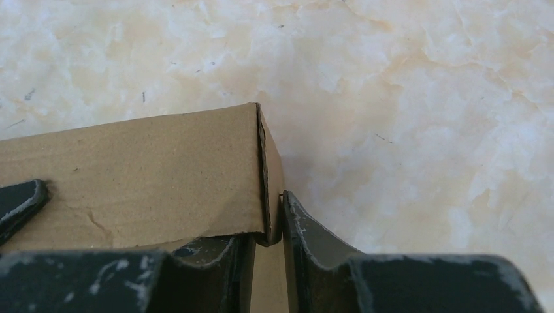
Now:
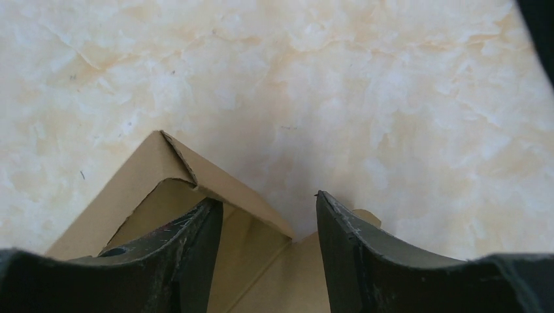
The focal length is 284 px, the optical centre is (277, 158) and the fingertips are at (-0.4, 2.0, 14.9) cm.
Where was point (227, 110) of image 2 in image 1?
[324, 91]
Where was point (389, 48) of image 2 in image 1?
[535, 96]
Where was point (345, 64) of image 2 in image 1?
[477, 94]
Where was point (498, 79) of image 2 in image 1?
out of view
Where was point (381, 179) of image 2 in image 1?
[462, 237]
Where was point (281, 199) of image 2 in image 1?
[343, 211]
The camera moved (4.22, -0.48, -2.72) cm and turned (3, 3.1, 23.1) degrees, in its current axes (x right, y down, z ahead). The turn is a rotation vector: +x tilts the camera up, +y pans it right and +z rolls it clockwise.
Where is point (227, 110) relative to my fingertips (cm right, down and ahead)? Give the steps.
In image 1: (324, 91)
Lens distortion: small
With the camera's turn undone = (324, 91) rotated by (-3, -3.1, -23.1) degrees = (282, 97)
Disparity in x = 282 - 227 = 55 px
Pixels from centre = 282 - 277 = 5 px
Depth = (focal length * move right - pixels from centre * move ahead) / disparity = (284 * 4.22 - 5 * (-2.72)) / 55 = (1198.48 - (-13.6)) / 55 = 1212.08 / 55 = 22.0 cm
Right of the camera = (x - centre x) * depth / focal length = (227 - 277) * 22.0 / 284 = -3.9 cm
Down from the camera = (y - centre y) * depth / focal length = (110 - 158) * 22.0 / 284 = -3.7 cm
Offset = (right, down, depth) - fingertips = (-3.9, -3.7, 22.0) - (-0.4, 2.0, 14.9) = (-3.5, -5.7, 7.1) cm
Would closing now pinch that exact spot? no
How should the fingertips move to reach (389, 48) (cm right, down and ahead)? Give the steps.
In image 1: (535, 96)
Lens distortion: small
With the camera's turn undone = (535, 96) rotated by (-3, -3.1, -23.1) degrees = (466, 26)
Disparity in x = 466 - 389 = 77 px
Pixels from centre = 466 - 277 = 189 px
Depth = (focal length * move right - pixels from centre * move ahead) / disparity = (284 * 4.22 - 189 * (-2.72)) / 77 = (1198.48 - (-514.08)) / 77 = 1712.56 / 77 = 22.2 cm
Right of the camera: about 8.9 cm
Down from the camera: about -8.7 cm
Offset = (right, down, depth) - fingertips = (8.9, -8.7, 22.2) - (-0.4, 2.0, 14.9) = (9.3, -10.7, 7.3) cm
Would closing now pinch that exact spot? no
